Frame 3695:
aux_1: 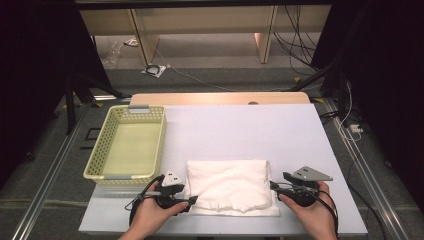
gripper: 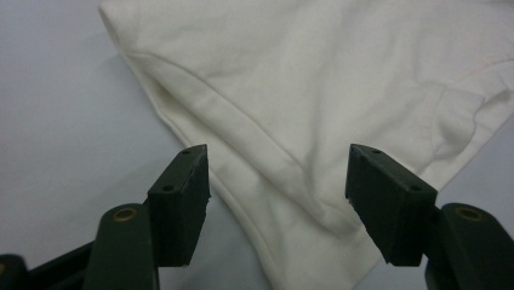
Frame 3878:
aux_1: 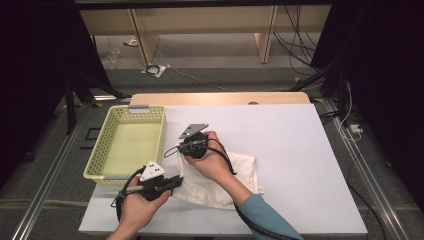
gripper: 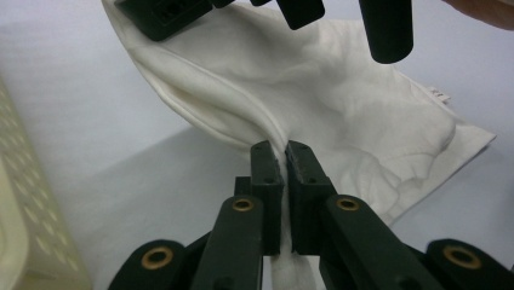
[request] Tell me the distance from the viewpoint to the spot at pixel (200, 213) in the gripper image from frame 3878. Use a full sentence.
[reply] In camera coordinates, the spot at pixel (200, 213) in the gripper image from frame 3878 has a depth of 172 mm.
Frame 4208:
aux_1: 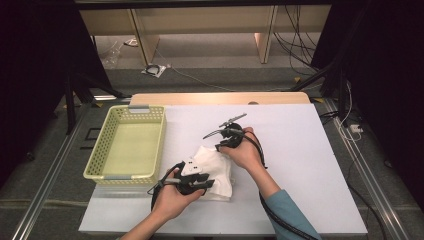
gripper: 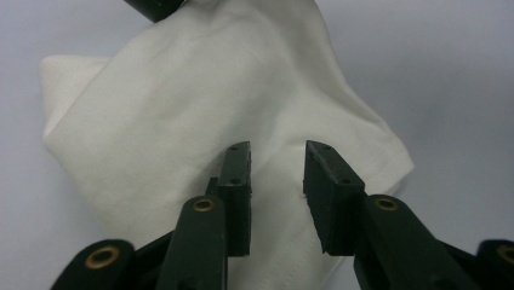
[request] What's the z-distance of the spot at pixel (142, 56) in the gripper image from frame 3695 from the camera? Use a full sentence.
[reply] In camera coordinates, the spot at pixel (142, 56) in the gripper image from frame 3695 has a depth of 98 mm.
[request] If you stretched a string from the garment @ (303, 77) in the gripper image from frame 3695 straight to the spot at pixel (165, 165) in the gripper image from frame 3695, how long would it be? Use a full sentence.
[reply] The distance of the garment @ (303, 77) in the gripper image from frame 3695 from the spot at pixel (165, 165) in the gripper image from frame 3695 is about 78 mm.
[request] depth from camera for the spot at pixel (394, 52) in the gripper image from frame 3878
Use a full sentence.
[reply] Seen from the camera, the spot at pixel (394, 52) in the gripper image from frame 3878 lies at a depth of 148 mm.
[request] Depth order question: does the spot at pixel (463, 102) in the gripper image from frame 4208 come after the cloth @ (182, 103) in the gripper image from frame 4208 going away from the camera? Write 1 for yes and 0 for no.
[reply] 1
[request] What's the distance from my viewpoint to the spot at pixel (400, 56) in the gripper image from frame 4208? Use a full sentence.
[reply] The range from the camera to the spot at pixel (400, 56) in the gripper image from frame 4208 is 227 mm.
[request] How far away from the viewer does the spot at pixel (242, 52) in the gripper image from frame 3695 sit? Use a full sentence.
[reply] The camera is separated from the spot at pixel (242, 52) in the gripper image from frame 3695 by 116 mm.
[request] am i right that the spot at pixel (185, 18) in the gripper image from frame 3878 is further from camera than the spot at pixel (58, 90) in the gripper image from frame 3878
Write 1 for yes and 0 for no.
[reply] 0
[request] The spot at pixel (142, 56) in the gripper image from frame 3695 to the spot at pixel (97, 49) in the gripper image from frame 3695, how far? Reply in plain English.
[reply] Straight-line distance, the spot at pixel (142, 56) in the gripper image from frame 3695 to the spot at pixel (97, 49) in the gripper image from frame 3695: 70 mm.
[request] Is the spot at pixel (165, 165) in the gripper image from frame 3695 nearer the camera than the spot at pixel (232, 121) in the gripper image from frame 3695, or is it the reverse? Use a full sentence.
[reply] Of the spot at pixel (165, 165) in the gripper image from frame 3695 and the spot at pixel (232, 121) in the gripper image from frame 3695, the lower depth value goes to the spot at pixel (232, 121) in the gripper image from frame 3695.
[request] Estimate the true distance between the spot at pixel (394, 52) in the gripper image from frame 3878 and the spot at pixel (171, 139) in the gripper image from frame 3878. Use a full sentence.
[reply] The spot at pixel (394, 52) in the gripper image from frame 3878 and the spot at pixel (171, 139) in the gripper image from frame 3878 are 160 mm apart.
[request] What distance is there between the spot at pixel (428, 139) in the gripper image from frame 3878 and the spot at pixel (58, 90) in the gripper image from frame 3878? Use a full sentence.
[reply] Measured in 3D, the distance from the spot at pixel (428, 139) in the gripper image from frame 3878 to the spot at pixel (58, 90) in the gripper image from frame 3878 is 309 mm.
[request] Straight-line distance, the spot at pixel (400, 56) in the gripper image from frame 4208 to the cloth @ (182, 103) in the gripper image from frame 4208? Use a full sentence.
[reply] The real-world distance between the spot at pixel (400, 56) in the gripper image from frame 4208 and the cloth @ (182, 103) in the gripper image from frame 4208 is approximately 208 mm.
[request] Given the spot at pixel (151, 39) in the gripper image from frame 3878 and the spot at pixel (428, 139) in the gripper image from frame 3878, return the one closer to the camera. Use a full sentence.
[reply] Of the spot at pixel (428, 139) in the gripper image from frame 3878 and the spot at pixel (151, 39) in the gripper image from frame 3878, the one nearer the lens is the spot at pixel (151, 39) in the gripper image from frame 3878.
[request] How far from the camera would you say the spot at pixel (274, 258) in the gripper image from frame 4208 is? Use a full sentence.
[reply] Seen from the camera, the spot at pixel (274, 258) in the gripper image from frame 4208 lies at a depth of 100 mm.
